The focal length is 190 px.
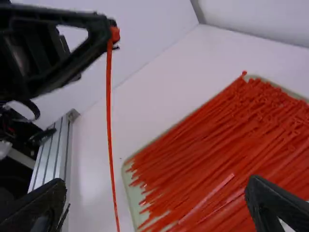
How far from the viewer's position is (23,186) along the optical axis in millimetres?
970

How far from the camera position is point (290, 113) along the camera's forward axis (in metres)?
0.32

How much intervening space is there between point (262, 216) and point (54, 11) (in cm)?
16.6

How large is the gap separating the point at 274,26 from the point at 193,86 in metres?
0.25

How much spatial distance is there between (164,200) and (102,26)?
30.4 centimetres

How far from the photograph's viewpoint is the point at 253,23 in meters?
0.53

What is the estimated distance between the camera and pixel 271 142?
30.1 centimetres

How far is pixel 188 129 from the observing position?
41.4cm

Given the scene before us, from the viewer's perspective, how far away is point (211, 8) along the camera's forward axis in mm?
663

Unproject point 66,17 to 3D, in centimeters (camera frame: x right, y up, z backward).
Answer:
(-5.9, 6.7, -12.5)

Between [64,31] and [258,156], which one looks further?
[64,31]

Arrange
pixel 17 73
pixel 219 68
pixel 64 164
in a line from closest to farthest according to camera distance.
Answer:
pixel 17 73 → pixel 219 68 → pixel 64 164

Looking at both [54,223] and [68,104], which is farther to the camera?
[68,104]

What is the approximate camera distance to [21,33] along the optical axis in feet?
0.43

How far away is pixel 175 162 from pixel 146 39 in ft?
1.72

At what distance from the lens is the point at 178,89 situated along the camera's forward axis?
545 mm

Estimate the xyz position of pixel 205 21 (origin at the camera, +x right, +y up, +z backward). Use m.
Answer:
(0.199, 0.386, -0.752)
